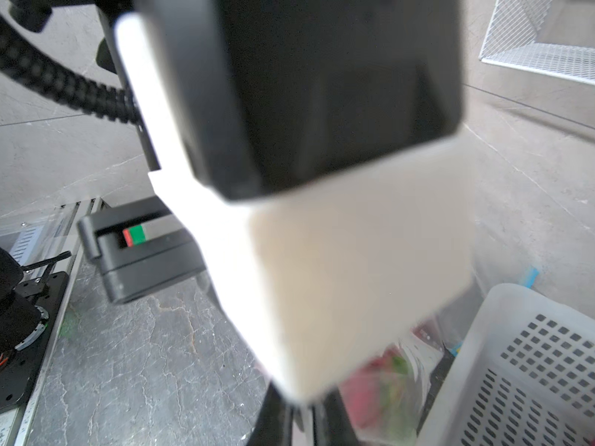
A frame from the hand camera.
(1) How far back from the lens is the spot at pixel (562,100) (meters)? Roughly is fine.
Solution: 0.33 meters.
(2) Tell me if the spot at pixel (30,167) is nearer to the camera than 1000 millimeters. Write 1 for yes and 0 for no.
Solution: 1
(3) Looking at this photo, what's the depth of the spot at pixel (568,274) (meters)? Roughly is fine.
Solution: 0.37 meters.
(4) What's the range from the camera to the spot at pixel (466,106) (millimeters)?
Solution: 469 millimeters.
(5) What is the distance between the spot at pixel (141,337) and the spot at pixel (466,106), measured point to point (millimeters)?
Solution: 668 millimeters.
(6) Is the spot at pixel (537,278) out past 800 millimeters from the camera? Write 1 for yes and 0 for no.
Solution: 0
